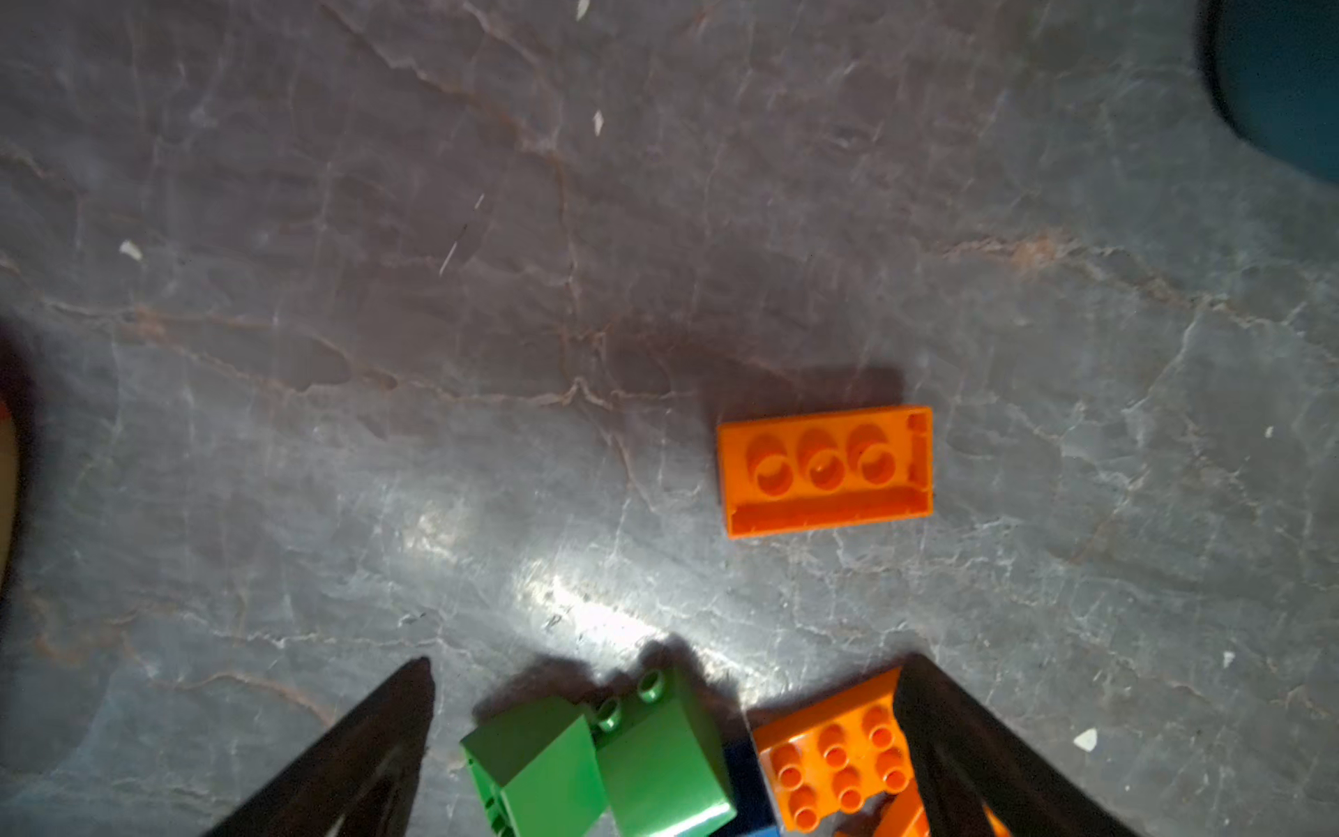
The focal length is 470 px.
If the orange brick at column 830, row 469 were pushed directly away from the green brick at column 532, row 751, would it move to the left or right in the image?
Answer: Right.
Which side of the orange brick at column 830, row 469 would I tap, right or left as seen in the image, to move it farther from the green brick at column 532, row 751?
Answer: Left.
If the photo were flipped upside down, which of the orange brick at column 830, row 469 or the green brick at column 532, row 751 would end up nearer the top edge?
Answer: The green brick.
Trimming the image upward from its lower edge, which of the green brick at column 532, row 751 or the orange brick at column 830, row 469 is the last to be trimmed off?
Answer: The orange brick.
